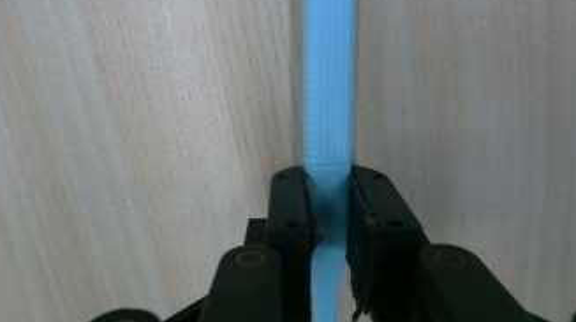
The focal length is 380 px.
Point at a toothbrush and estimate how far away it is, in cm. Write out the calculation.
Location: (328, 148)
Endpoints: (305, 170), (349, 170)
Apparent span = 349 - 305 = 44 px
Actual span ≈ 1.0 cm
Depth = focal length · actual span / apparent span = 380 · 1.0 / 44 = 8.6 cm
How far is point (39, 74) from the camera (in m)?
0.101
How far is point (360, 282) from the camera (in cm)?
8.0
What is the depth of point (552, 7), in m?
0.097
